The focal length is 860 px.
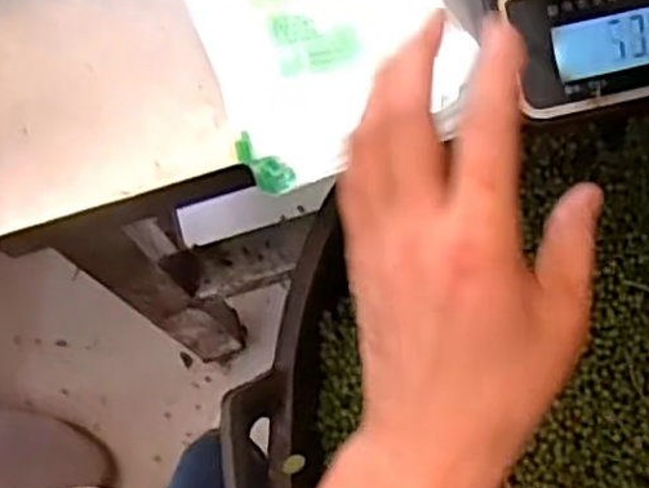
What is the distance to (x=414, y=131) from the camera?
0.932 ft

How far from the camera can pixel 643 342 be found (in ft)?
1.70

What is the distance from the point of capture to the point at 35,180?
0.41m

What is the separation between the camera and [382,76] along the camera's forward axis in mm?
297

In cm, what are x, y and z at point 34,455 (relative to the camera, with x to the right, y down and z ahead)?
(-25.9, 18.9, 78.7)

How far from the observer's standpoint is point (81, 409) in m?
0.87

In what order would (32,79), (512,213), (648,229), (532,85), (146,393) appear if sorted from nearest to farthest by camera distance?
(512,213)
(532,85)
(32,79)
(648,229)
(146,393)

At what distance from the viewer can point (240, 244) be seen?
61.6 centimetres

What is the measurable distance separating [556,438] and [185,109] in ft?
0.92

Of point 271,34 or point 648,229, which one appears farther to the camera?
point 648,229

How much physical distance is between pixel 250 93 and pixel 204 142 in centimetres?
3.2

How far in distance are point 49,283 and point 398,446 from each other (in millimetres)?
677

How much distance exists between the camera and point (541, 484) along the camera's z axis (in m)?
0.48

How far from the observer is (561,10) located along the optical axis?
0.38 m

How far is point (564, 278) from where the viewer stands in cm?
30.0

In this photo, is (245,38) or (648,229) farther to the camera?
(648,229)

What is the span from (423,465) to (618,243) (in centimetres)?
31.0

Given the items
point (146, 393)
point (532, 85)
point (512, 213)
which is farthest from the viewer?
point (146, 393)

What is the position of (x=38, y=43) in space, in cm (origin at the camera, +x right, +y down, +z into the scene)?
(-14.3, -10.0, 43.8)

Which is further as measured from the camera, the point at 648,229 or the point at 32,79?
the point at 648,229

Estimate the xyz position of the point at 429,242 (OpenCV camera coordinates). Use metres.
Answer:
(0.034, -0.001, 0.276)

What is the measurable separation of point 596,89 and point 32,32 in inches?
10.97

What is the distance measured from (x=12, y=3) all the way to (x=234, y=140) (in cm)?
14.6
